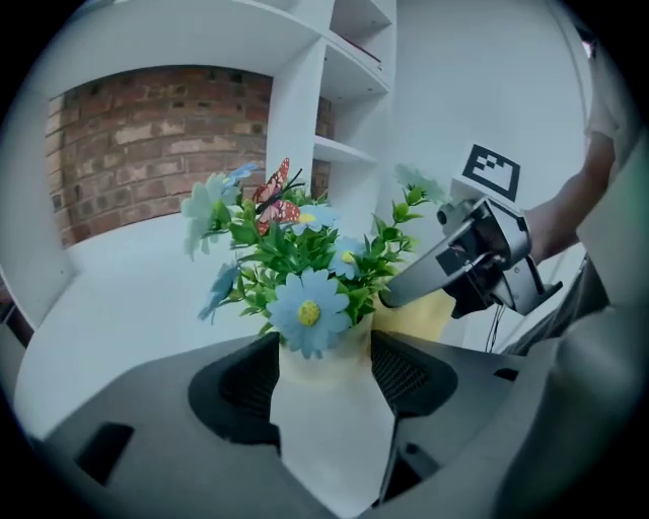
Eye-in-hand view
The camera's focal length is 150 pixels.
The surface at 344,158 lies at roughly 42.7 centimeters from the camera.
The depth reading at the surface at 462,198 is 11.0 centimeters.
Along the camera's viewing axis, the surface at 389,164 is 41.1 centimeters out.
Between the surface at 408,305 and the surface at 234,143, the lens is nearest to the surface at 408,305.
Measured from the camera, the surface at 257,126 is 39.9 centimeters away.
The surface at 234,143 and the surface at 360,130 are 42.6 centimeters apart.
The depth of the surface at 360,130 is 43.3 centimeters.
